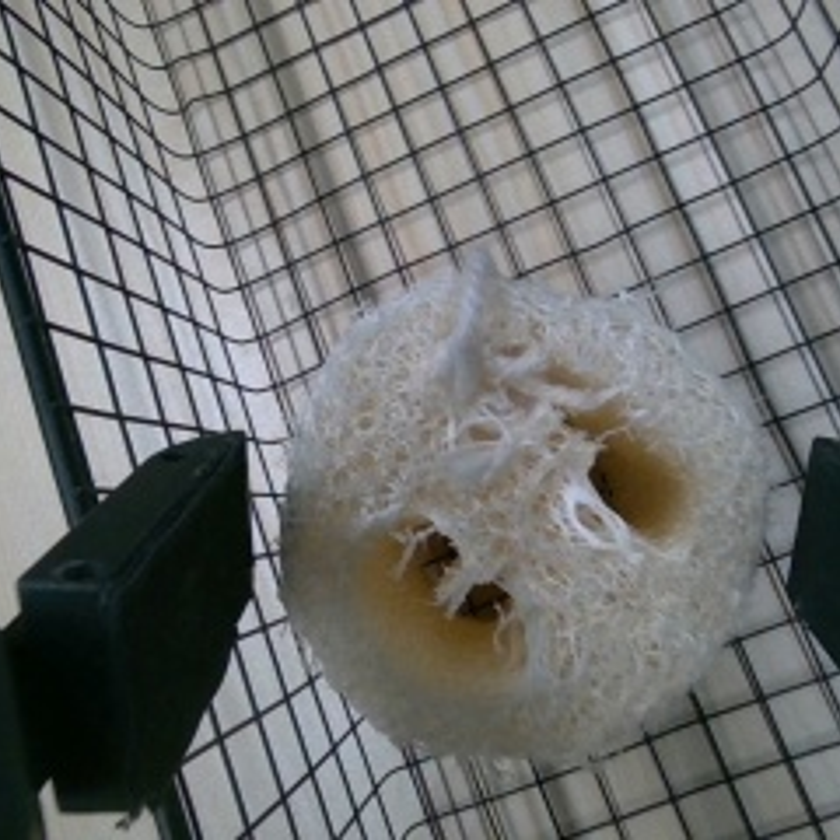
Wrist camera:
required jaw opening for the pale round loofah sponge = 5.6 cm
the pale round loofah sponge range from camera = 9.1 cm
